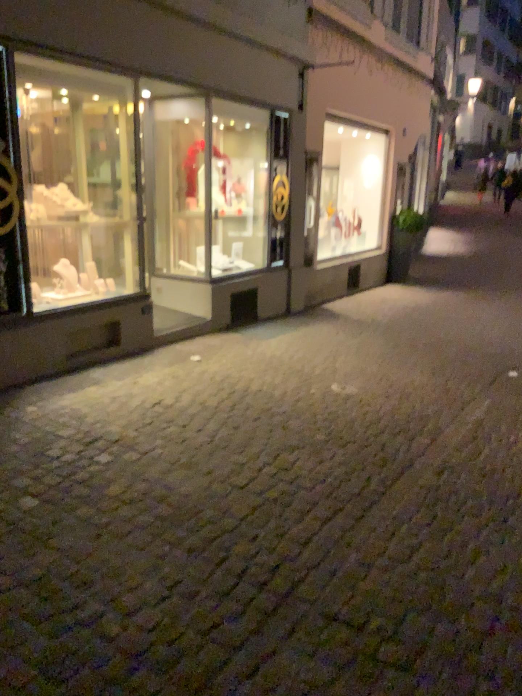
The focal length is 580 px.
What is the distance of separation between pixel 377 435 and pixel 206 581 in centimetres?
191

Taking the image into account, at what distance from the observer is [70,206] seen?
4.75 m

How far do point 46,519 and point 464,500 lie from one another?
200 cm

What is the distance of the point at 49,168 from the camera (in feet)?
14.8

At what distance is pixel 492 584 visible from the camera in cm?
225

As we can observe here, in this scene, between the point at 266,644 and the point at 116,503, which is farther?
the point at 116,503

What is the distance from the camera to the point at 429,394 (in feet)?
15.6

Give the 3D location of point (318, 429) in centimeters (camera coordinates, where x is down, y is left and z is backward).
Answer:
(58, -38, -380)

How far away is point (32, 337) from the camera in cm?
425

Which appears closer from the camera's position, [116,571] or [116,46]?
[116,571]

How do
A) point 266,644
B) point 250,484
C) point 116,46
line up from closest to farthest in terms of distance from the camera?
point 266,644 < point 250,484 < point 116,46

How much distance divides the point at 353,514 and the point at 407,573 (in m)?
0.50

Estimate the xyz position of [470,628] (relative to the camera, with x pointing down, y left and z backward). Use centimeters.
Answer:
(99, -73, -201)

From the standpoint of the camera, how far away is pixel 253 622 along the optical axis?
2008 millimetres

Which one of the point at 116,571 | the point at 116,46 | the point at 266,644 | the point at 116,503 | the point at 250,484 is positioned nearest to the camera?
the point at 266,644

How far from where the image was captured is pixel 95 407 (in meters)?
3.80

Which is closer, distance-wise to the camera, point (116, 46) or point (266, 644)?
point (266, 644)

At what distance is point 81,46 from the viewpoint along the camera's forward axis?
4305 millimetres

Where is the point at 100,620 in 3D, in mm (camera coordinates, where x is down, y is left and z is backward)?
(936, 533, -1949)

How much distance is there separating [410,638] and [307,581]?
17.5 inches

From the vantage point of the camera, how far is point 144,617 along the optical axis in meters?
1.98

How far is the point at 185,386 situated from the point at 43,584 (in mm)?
2343

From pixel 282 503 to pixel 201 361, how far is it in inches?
91.1
